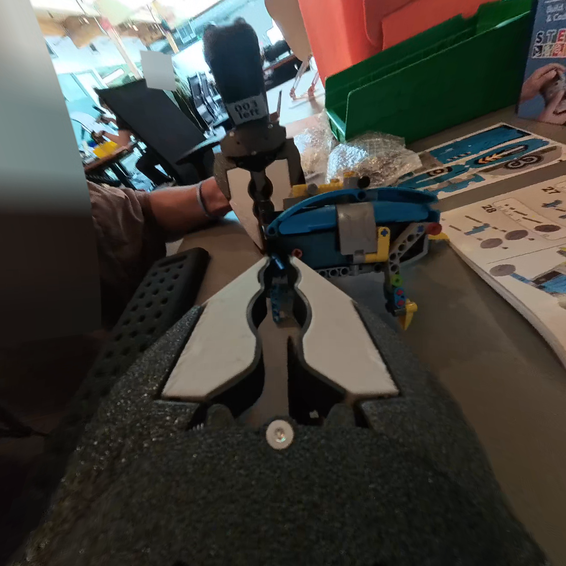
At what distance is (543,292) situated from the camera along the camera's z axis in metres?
0.154

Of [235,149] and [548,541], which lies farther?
[235,149]

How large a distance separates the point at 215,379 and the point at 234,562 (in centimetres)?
3.6

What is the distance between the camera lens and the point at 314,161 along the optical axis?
1.361 feet

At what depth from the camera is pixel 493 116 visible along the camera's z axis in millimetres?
349

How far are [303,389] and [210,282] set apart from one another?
10.76 inches

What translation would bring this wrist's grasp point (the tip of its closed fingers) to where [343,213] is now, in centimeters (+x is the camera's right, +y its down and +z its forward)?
(3.8, -2.8, -0.6)

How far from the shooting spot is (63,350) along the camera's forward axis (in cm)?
28.1

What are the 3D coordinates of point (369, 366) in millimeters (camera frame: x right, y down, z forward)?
(26, 25, 71)

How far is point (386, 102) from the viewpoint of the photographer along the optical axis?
336mm

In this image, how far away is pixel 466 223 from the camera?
9.12 inches

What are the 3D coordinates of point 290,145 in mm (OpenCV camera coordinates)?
(8, -146, 253)

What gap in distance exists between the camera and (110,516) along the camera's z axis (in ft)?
0.134

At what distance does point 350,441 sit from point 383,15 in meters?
0.652

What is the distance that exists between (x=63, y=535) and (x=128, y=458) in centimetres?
1.3

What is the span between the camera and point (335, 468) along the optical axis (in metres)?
0.046

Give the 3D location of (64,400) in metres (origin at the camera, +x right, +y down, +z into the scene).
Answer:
(-0.243, 0.131, 0.264)

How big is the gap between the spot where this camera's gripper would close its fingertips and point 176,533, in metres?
0.128

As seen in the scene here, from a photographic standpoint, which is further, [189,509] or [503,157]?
[503,157]

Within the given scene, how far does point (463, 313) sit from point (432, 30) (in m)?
0.552

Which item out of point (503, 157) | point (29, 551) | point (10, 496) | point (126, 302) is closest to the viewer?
point (29, 551)

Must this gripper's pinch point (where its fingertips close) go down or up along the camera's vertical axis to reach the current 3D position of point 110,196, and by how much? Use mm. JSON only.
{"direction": "up", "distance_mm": 127}

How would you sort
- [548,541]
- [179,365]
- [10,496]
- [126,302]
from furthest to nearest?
[126,302] > [10,496] > [548,541] > [179,365]

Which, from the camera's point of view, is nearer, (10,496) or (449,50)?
(10,496)

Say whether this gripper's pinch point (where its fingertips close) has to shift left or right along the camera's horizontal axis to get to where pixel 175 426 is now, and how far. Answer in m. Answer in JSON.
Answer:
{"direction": "left", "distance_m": 0.025}

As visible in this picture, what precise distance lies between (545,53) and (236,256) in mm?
427

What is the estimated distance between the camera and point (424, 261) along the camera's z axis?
223 mm
